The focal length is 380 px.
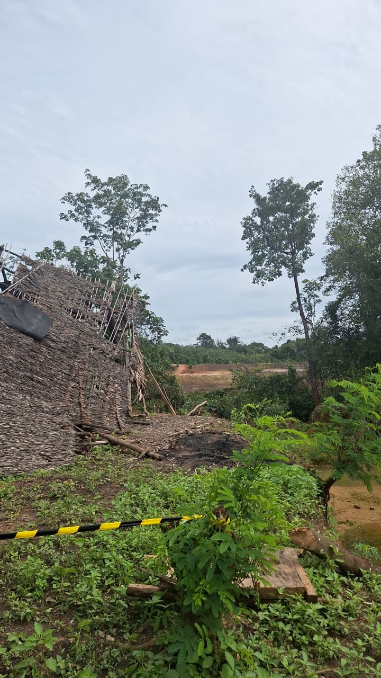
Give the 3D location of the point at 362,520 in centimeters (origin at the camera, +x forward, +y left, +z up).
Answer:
(561, -254, -267)

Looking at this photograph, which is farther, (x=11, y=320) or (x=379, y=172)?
(x=379, y=172)

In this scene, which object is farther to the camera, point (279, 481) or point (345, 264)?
point (345, 264)

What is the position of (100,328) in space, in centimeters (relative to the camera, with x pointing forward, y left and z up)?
(1176, 278, 32)

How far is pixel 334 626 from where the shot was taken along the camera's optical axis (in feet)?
9.44

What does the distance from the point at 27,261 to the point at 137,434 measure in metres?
5.63

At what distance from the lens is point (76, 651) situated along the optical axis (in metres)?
2.47

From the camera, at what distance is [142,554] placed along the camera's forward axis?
3.58m

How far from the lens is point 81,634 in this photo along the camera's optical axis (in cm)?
263

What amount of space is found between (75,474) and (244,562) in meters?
4.24

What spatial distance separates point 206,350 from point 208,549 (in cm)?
3122

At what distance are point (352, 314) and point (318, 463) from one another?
5.62 metres

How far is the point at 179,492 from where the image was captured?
8.73 feet

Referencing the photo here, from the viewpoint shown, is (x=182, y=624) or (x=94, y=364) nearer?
(x=182, y=624)

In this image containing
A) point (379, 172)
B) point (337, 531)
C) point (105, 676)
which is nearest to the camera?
point (105, 676)

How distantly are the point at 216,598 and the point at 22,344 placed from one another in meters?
6.98

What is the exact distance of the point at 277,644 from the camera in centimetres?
266

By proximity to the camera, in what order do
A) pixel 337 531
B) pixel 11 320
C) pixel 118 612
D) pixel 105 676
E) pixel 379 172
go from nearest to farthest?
1. pixel 105 676
2. pixel 118 612
3. pixel 337 531
4. pixel 11 320
5. pixel 379 172

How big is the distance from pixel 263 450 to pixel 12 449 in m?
4.97

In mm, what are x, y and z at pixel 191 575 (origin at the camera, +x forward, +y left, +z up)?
(2309, -5, -1432)

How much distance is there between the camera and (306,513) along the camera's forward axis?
510 centimetres

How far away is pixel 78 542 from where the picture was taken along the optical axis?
362 centimetres

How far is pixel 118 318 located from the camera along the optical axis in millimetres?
12516
